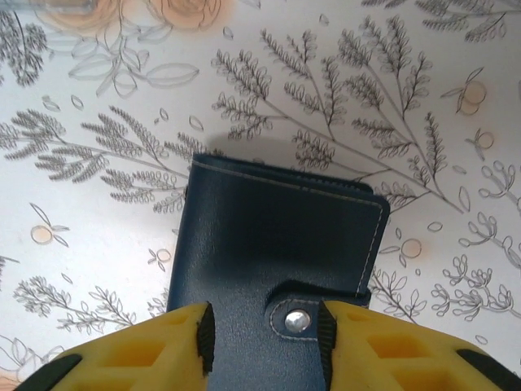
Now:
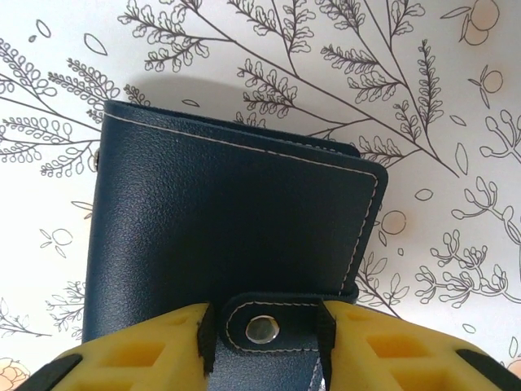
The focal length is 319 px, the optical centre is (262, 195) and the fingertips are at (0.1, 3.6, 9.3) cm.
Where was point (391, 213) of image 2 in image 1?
[409, 240]
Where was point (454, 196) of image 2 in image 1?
[460, 228]
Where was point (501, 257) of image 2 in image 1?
[504, 279]
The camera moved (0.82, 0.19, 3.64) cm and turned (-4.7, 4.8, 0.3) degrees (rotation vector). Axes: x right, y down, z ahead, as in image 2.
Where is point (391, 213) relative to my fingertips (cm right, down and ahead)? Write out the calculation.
Same point in image 1: (409, 240)
Lens distortion: small
Corrected for the turn = (409, 240) rotated by (4.7, -4.8, -0.3) degrees = (377, 212)
Disparity in x = 377 - 391 = -14 px
Pixels from centre = 377 - 262 = 115 px
Depth = (focal length * move right - pixels from centre * move ahead) / disparity = (319 * 0.82 - 115 * 3.64) / (-14) = (261.58 - 418.6) / (-14) = -157.02 / (-14) = 11.2 cm
Right of the camera = (x - centre x) * depth / focal length = (391 - 262) * 11.2 / 319 = 4.5 cm
Down from the camera = (y - centre y) * depth / focal length = (213 - 195) * 11.2 / 319 = 0.6 cm
From the fingertips = (right, down, depth) - fingertips = (4.5, 0.6, 11.2) - (0.1, 3.6, 9.3) = (4.4, -3.0, 1.9) cm
Between the fingers? no
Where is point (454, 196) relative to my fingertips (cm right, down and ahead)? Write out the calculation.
Same point in image 1: (460, 228)
Lens distortion: small
Corrected for the turn = (460, 228) rotated by (4.7, -4.8, -0.3) degrees = (424, 200)
Disparity in x = 424 - 454 = -30 px
Pixels from centre = 424 - 262 = 162 px
Depth = (focal length * move right - pixels from centre * move ahead) / disparity = (319 * 0.82 - 162 * 3.64) / (-30) = (261.58 - 589.68) / (-30) = -328.1 / (-30) = 10.9 cm
Right of the camera = (x - centre x) * depth / focal length = (454 - 262) * 10.9 / 319 = 6.6 cm
Down from the camera = (y - centre y) * depth / focal length = (196 - 195) * 10.9 / 319 = 0.0 cm
From the fingertips = (right, down, depth) - fingertips = (6.6, 0.0, 10.9) - (0.1, 3.6, 9.3) = (6.5, -3.6, 1.6) cm
Between the fingers? no
